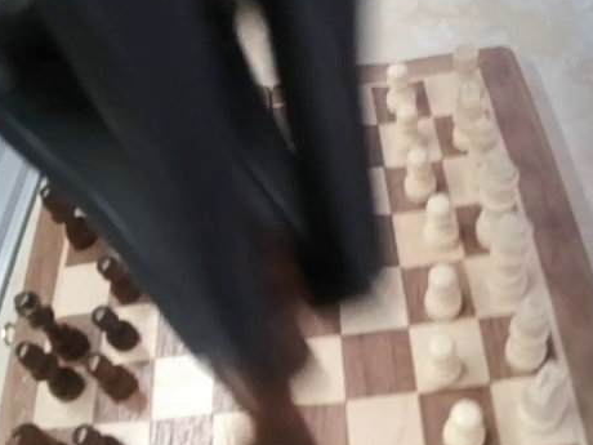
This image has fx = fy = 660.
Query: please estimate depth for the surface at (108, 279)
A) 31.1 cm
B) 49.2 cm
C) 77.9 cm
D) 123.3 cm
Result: A
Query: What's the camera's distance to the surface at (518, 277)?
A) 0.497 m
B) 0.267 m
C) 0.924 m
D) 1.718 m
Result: B
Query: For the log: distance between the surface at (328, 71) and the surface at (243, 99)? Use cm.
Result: 1.1 cm.
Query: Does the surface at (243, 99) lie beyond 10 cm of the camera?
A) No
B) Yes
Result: A
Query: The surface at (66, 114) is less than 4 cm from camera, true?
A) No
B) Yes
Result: A
